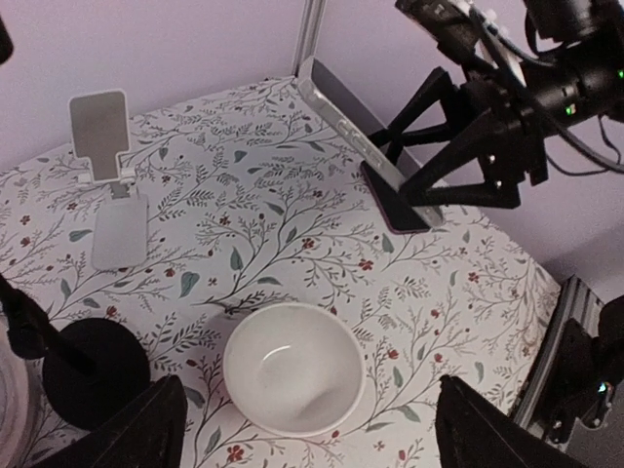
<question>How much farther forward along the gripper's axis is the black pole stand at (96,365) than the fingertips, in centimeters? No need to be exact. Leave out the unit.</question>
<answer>10</answer>
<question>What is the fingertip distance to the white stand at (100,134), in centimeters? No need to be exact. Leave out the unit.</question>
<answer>31</answer>
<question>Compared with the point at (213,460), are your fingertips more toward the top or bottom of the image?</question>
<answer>top</answer>
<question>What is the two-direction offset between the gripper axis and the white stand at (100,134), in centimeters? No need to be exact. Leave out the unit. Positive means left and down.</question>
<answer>21, -5</answer>
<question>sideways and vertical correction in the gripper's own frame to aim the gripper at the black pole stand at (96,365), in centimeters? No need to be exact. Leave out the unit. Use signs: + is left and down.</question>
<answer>19, 13</answer>
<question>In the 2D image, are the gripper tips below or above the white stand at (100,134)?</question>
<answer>below</answer>
